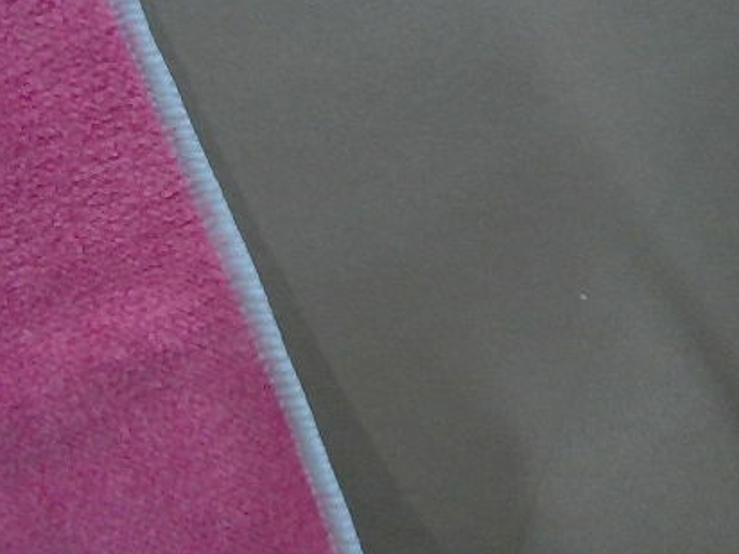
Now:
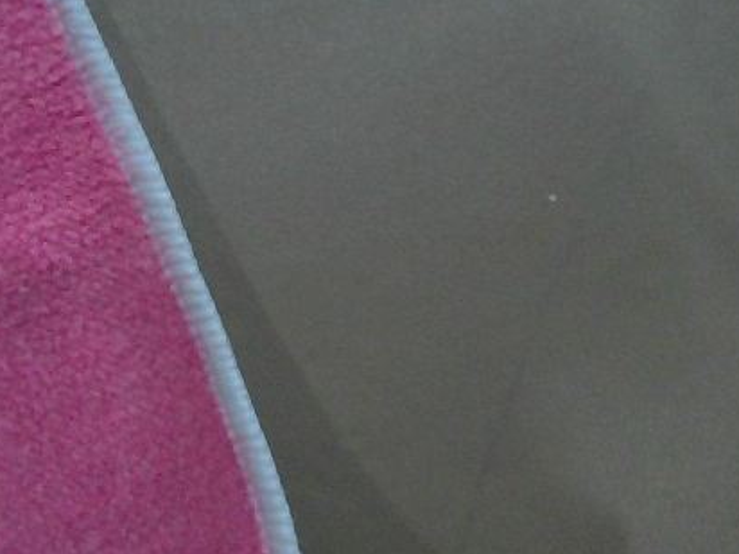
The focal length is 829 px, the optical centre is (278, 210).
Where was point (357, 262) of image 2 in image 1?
[419, 349]
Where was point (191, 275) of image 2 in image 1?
[280, 358]
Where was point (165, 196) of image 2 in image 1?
[260, 292]
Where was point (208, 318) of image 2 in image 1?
[295, 394]
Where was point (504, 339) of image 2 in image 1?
[542, 415]
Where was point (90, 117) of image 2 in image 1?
[197, 226]
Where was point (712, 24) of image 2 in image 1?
[719, 154]
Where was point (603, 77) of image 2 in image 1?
[626, 198]
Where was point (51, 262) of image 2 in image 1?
[164, 346]
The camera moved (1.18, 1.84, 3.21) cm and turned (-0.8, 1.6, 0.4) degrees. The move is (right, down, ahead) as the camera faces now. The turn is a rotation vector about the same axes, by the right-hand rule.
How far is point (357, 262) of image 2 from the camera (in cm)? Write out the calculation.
In image 1: (419, 349)
Lens distortion: small
Without the rotation = (419, 349) rotated by (0.8, -1.6, -0.4) degrees = (396, 336)
Parallax in y = 336 - 262 = 74 px
Pixels from centre = 336 - 210 = 126 px
Depth = (focal length × move down - pixels from centre × move ahead) / parallax = (829 × 1.84 - 126 × 3.21) / 74 = (1525.36 - 404.46) / 74 = 1120.9 / 74 = 15.1 cm
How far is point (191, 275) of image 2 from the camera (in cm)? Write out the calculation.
In image 1: (280, 358)
Lens distortion: small
Without the rotation = (280, 358) rotated by (0.8, -1.6, -0.4) degrees = (258, 346)
Parallax in y = 346 - 275 = 71 px
Pixels from centre = 346 - 210 = 136 px
Depth = (focal length × move down - pixels from centre × move ahead) / parallax = (829 × 1.84 - 136 × 3.21) / 71 = (1525.36 - 436.56) / 71 = 1088.8 / 71 = 15.3 cm
